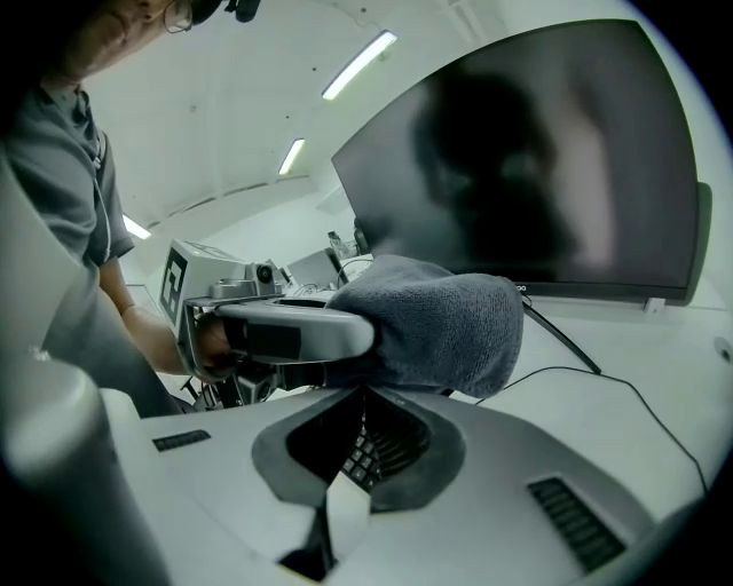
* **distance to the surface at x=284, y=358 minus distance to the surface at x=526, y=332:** -15.7 centimeters.
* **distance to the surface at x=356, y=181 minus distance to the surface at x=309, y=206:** -391.9 centimeters.
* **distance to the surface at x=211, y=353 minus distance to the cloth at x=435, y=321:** 2.2 centimeters.
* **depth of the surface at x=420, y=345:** 9.7 centimeters.
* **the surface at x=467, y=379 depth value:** 8.3 centimeters.
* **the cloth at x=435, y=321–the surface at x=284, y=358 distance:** 9.9 centimeters.
